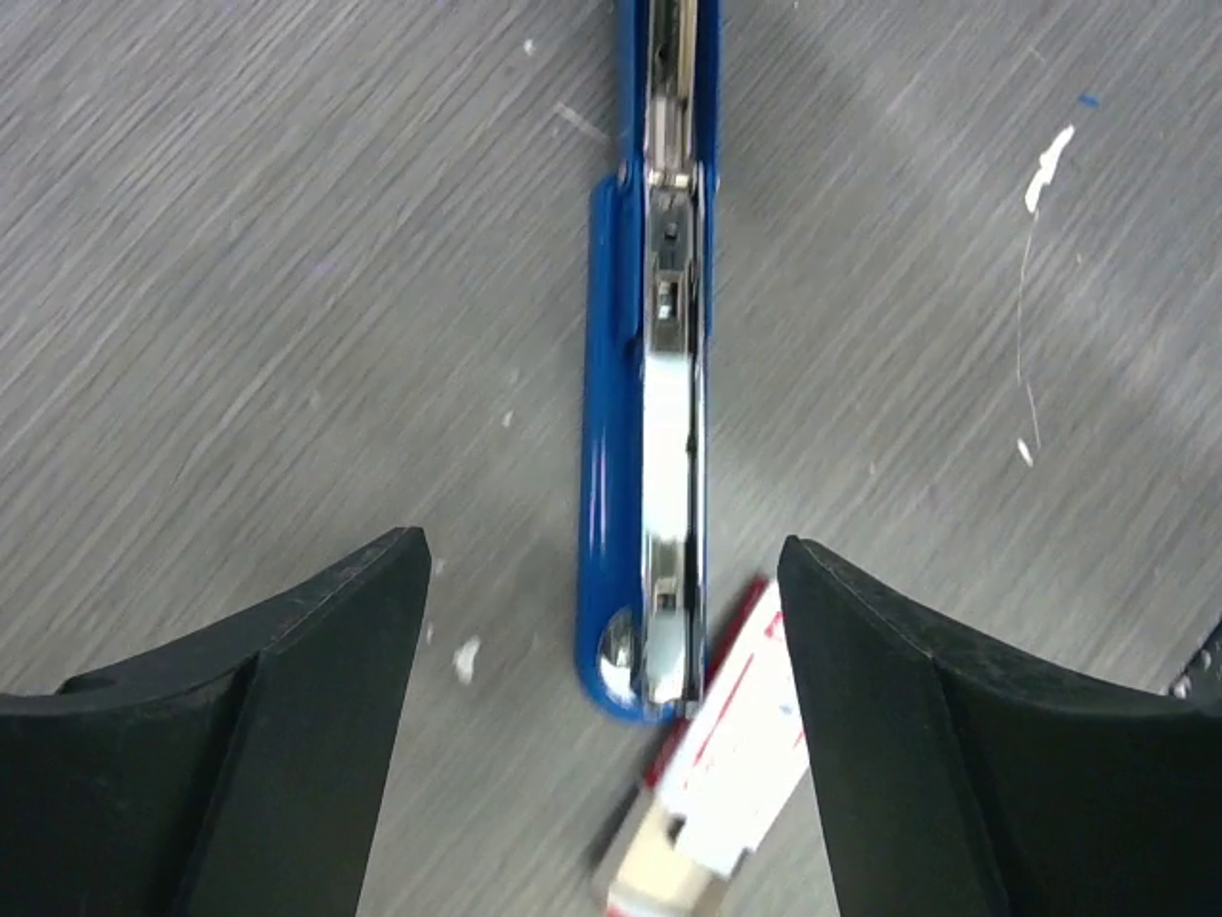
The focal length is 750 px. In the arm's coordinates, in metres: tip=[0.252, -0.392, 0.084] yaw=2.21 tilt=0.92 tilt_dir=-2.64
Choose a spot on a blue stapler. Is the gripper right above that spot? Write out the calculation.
Blue stapler: pixel (642, 587)
Going straight down, the gripper lands at: (561, 527)
Gap right in the image ≈ 0.017 m
Gap up in the image ≈ -0.014 m
Image right, in the arm's axes = (cos(yaw), sin(yaw)) = (cos(2.21), sin(2.21)) = (-0.597, 0.803)
Image up, in the arm's axes = (-sin(yaw), cos(yaw)) = (-0.803, -0.597)
Move = gap right × image right + gap up × image up = 0.017 × (-0.597, 0.803) + (-0.014) × (-0.803, -0.597) = (0.001, 0.022) m
New position = tip + move = (0.252, -0.392) + (0.001, 0.022) = (0.253, -0.370) m
Length of the move = √(0.001² + 0.022²) = 0.022 m
Lined up (within 0.02 m)? 0.022 ≥ 0.02, so no
